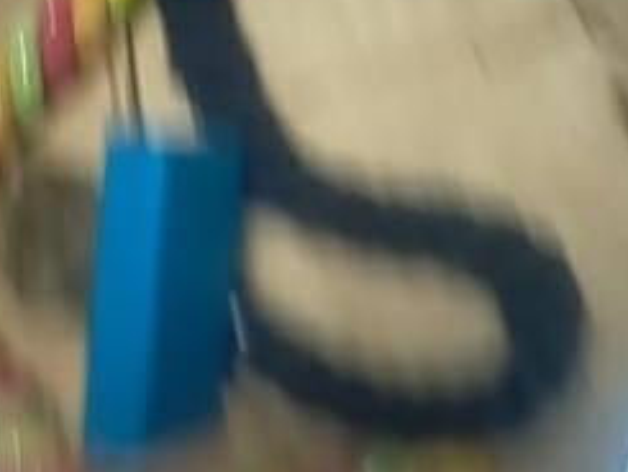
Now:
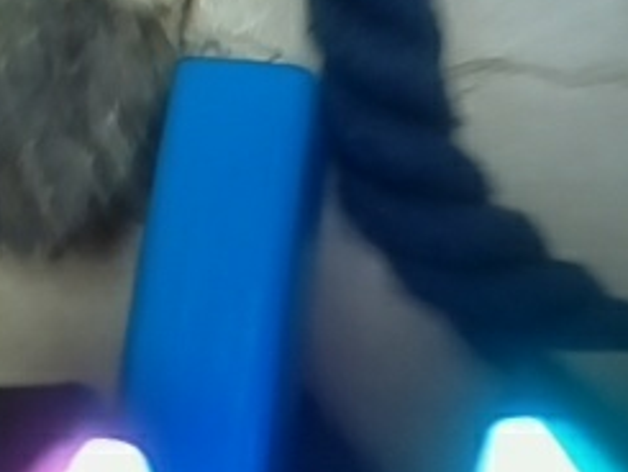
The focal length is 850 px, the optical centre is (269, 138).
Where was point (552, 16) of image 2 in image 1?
[329, 59]
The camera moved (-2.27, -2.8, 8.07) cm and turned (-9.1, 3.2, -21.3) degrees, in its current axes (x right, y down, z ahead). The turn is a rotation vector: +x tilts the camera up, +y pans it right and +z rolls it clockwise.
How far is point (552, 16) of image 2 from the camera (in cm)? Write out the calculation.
In image 1: (329, 59)
Lens distortion: small
Without the rotation = (329, 59) rotated by (9.1, -3.2, 21.3) degrees = (334, -57)
Shift in x = 334 - 552 = -218 px
Pixels from centre = 334 - 269 = 65 px
Depth = (focal length · move right - pixels from centre · move ahead) / shift = (850 · (-2.27) - 65 · 8.07) / (-218) = (-1929.5 - 524.55) / (-218) = -2454.05 / (-218) = 11.3 cm
